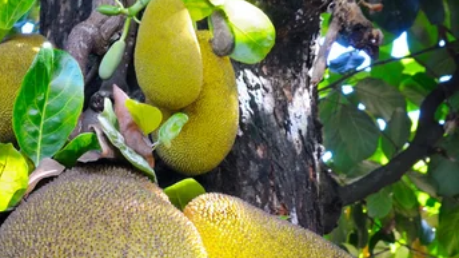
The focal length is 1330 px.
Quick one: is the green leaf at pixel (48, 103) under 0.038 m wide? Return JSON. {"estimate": false}
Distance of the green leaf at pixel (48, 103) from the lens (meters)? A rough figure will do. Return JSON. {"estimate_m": 1.6}
